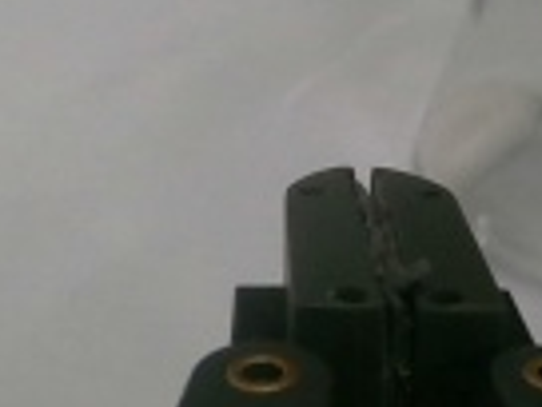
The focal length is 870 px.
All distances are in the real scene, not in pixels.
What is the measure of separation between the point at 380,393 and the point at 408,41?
0.689 ft

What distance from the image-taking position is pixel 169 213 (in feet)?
0.711

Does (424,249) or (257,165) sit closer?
(424,249)

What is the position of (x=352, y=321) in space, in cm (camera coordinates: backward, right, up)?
(-8.4, 0.8, -1.2)

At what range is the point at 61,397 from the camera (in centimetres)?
17.9

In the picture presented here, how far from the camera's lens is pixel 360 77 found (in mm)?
263

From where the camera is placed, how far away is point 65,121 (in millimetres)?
233

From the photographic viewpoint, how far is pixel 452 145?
21.5 cm

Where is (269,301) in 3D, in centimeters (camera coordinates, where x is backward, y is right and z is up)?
(-9.7, 0.0, -1.1)

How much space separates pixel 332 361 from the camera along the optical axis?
85 millimetres

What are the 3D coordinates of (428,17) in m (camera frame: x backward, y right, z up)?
(-0.289, 0.052, 0.061)

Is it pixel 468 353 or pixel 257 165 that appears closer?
pixel 468 353

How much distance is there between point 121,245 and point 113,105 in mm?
49

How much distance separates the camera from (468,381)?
0.082m

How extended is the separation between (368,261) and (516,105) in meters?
0.109

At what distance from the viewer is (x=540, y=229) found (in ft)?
0.672

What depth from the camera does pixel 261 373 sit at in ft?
0.261

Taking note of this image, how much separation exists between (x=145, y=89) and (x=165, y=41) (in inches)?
0.88

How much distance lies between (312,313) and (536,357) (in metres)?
0.022

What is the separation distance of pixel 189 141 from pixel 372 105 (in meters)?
0.057
